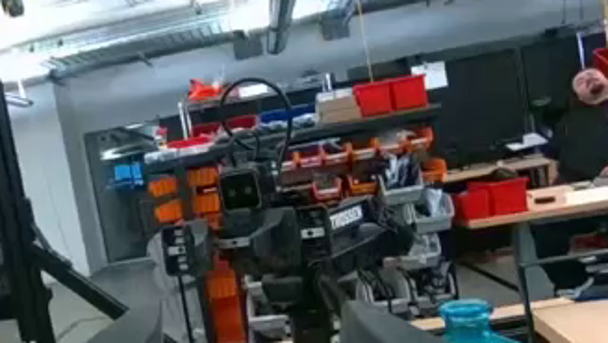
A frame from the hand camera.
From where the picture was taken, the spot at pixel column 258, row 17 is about 5.09 meters away.
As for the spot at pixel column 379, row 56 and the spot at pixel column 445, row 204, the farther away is the spot at pixel column 379, row 56.
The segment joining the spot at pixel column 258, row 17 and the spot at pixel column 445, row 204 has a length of 3.17 meters.
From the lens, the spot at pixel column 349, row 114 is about 2.44 meters away.
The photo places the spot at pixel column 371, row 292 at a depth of 2.44 meters.
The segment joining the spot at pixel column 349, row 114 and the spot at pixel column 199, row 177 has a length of 0.78 meters.
